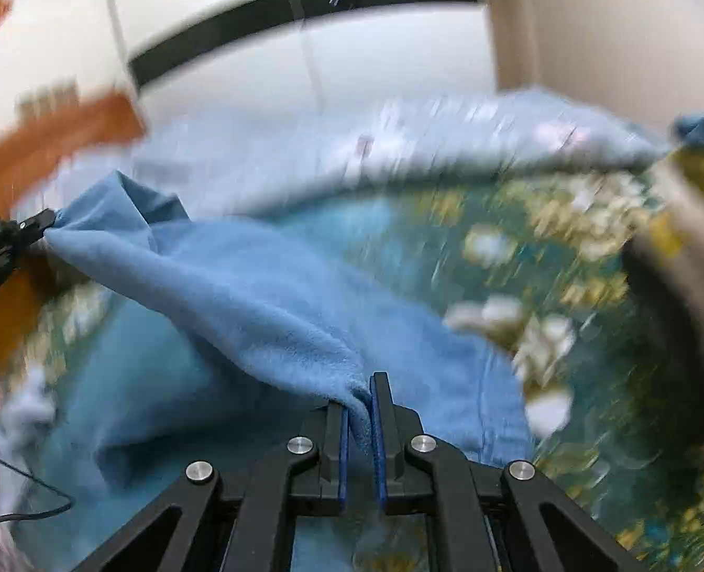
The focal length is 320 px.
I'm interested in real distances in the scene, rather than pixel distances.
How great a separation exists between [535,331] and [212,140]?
1.322 meters

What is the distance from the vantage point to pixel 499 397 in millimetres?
168

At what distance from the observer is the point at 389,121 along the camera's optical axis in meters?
0.900

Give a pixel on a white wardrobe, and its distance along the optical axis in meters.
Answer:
(262,76), 1.437 meters

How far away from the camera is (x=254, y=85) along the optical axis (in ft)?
4.793

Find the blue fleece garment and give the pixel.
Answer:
(262, 296)

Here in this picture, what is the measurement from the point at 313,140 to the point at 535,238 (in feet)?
2.182

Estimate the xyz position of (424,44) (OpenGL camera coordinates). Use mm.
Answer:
(390, 1338, -1369)

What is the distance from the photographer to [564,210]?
0.455 metres

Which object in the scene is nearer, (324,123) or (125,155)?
(125,155)

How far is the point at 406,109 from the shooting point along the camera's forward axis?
1.080 metres

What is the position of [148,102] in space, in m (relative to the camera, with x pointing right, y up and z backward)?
(-1.216, 1.114, -1.407)

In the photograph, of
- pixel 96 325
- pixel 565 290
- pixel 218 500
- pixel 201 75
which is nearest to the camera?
pixel 218 500

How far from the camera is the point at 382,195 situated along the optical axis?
62.5cm

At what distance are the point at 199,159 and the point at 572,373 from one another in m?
1.183

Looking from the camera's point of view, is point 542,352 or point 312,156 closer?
point 542,352

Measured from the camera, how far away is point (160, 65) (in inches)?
50.65

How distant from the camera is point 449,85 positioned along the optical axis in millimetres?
1523

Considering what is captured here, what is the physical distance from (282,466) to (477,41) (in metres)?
2.056
